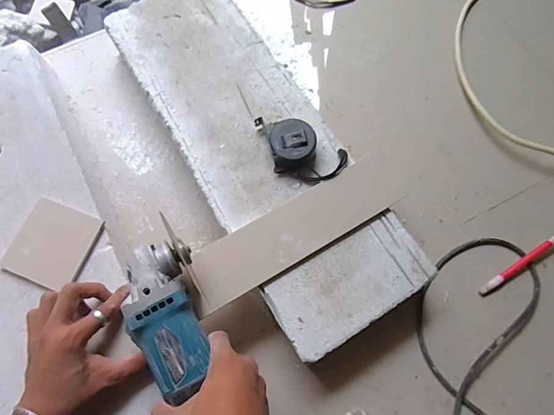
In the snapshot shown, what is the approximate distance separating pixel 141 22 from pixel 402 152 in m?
0.46

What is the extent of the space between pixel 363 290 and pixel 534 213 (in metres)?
0.30

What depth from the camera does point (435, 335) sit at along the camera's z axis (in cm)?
49.5

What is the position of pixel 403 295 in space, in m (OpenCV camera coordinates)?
(0.154, 0.106, 0.441)

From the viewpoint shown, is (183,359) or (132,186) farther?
(132,186)

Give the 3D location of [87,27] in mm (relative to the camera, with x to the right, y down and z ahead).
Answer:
(-370, -351, 709)

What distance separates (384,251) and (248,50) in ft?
1.17

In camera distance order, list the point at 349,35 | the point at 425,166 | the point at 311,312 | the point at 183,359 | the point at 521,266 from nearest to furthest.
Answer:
the point at 183,359
the point at 311,312
the point at 521,266
the point at 425,166
the point at 349,35

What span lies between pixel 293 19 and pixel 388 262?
1.518ft

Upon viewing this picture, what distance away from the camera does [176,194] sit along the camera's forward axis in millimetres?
561

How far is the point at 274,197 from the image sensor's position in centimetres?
48.0

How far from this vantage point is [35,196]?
49.3 cm

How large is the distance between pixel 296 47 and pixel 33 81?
419 mm

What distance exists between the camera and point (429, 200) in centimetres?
55.1

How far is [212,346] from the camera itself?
14.77 inches

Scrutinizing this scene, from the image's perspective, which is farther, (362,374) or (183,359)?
(362,374)

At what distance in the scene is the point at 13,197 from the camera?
1.608 feet

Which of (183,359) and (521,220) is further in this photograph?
(521,220)

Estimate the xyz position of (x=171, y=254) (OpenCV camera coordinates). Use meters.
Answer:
(-0.116, 0.051, 0.397)

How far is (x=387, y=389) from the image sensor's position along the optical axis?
47.0 centimetres

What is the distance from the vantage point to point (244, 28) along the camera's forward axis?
56.3cm

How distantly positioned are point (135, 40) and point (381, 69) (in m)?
0.40

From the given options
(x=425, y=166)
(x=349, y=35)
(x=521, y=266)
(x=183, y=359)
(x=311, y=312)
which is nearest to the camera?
(x=183, y=359)
